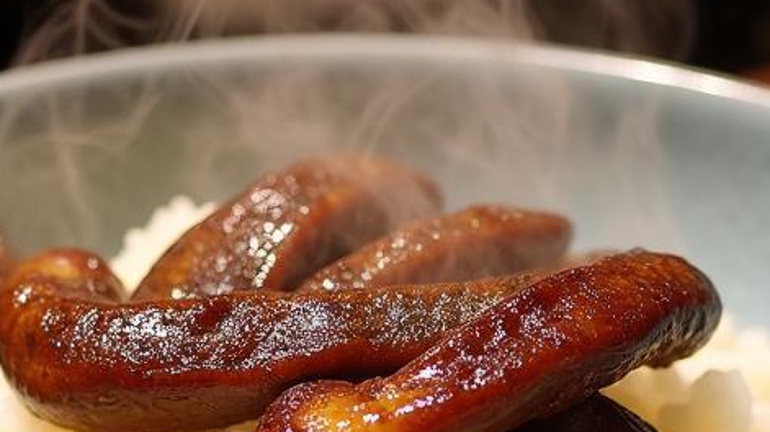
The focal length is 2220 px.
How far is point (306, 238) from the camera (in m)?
0.445
